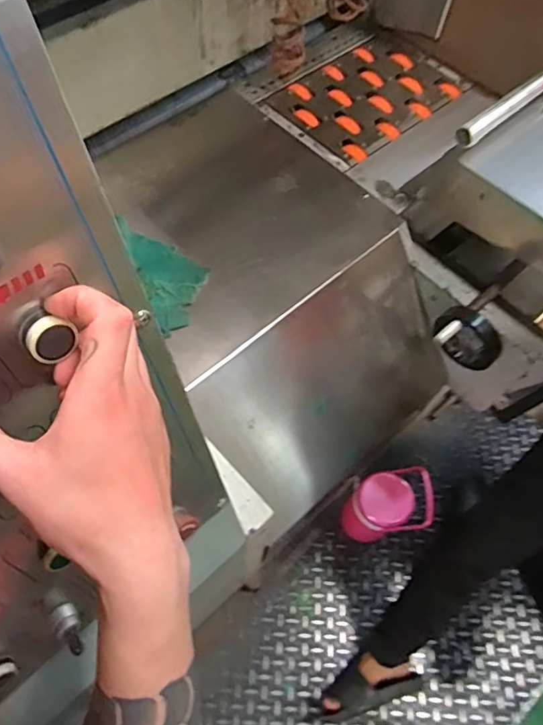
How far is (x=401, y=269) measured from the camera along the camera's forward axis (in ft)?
3.23

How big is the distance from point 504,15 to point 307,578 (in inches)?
49.45

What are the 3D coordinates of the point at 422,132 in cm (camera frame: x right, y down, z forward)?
(29.8, -45.5, 106.7)

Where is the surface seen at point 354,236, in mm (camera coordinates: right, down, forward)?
(147, -223, 943)

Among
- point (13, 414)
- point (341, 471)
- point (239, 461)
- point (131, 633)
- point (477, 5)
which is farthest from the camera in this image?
point (477, 5)

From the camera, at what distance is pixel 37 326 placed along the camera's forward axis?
0.29m

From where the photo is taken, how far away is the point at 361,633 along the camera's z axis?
115.5 centimetres

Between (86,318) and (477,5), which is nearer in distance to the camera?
(86,318)

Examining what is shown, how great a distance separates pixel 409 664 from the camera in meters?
1.11

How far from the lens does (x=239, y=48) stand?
1100 mm

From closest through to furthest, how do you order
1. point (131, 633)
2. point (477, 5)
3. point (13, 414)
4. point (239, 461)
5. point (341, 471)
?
point (131, 633)
point (13, 414)
point (239, 461)
point (341, 471)
point (477, 5)

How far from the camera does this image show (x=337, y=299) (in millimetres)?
905

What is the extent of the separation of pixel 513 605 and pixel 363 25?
4.561 feet

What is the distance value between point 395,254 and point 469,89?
1.496ft

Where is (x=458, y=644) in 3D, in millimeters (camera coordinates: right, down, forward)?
(423, 639, 1167)

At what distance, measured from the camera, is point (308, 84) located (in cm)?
112.6

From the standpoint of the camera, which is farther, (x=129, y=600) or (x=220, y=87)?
(x=220, y=87)

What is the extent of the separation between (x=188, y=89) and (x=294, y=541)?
3.488 ft

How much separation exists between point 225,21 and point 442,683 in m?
1.45

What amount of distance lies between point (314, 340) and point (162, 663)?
67.1 cm

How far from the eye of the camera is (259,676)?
112.0cm

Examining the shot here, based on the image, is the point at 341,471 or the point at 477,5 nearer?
the point at 341,471

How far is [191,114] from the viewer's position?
1.07 metres
